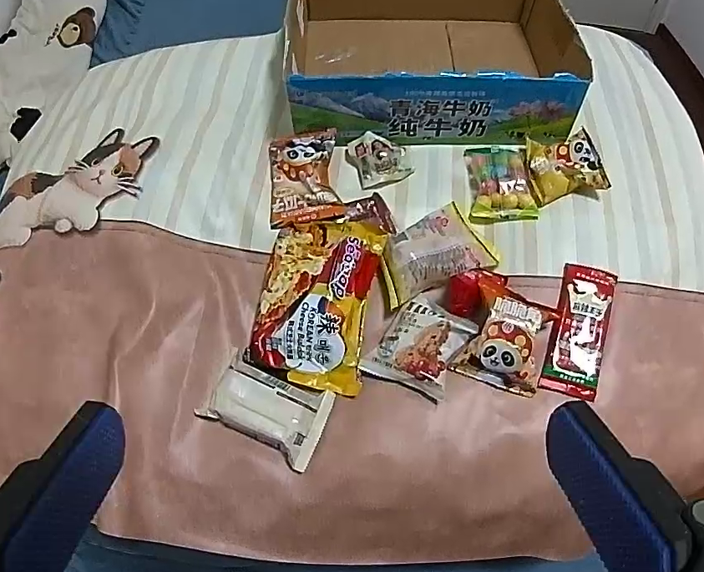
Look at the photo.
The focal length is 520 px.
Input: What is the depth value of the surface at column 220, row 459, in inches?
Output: About 16.5 in
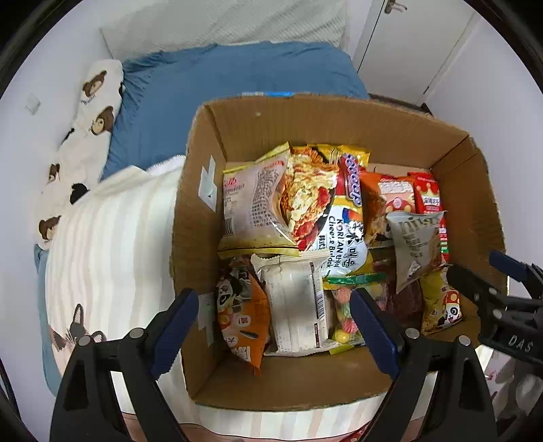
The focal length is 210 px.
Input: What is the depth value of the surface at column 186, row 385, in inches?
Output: About 4.2 in
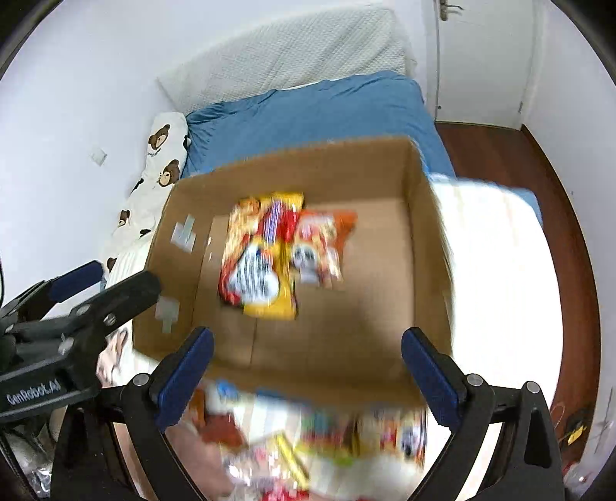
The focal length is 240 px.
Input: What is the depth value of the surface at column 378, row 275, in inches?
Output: About 10.6 in
